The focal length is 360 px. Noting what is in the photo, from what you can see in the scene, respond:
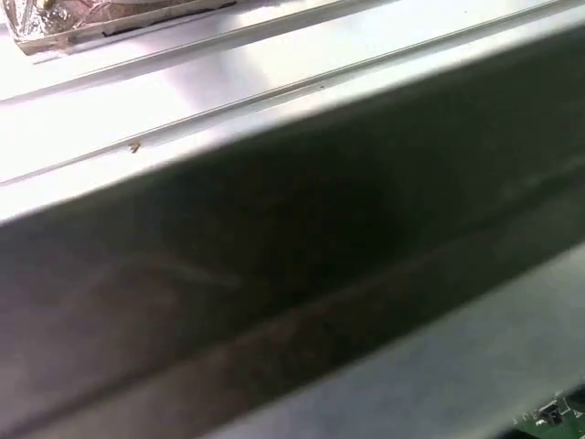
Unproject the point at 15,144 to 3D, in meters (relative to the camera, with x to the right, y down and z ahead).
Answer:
(-0.141, -0.040, 0.183)

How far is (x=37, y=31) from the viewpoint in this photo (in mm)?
180

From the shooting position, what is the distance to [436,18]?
228 millimetres

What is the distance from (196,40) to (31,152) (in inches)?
4.16

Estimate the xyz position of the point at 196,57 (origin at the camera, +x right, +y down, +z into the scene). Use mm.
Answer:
(-54, -94, 203)

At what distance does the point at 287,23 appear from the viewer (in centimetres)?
21.3

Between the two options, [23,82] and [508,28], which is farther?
[508,28]

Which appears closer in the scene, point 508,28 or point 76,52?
point 76,52

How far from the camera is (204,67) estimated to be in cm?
20.3

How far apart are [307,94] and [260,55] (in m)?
0.036

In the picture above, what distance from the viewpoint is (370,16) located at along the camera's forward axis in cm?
22.1

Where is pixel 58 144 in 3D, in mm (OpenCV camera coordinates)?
(-122, -41, 186)

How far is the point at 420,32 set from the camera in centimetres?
22.6

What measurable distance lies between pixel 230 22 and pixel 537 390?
0.852 ft

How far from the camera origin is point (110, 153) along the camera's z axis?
19.0 cm

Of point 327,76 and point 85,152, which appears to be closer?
point 85,152

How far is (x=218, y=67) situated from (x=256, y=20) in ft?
0.120

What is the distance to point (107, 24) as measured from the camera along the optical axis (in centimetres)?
18.7

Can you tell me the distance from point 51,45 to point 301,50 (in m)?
0.133

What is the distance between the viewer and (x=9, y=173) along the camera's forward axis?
180mm

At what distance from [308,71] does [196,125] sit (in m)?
0.073
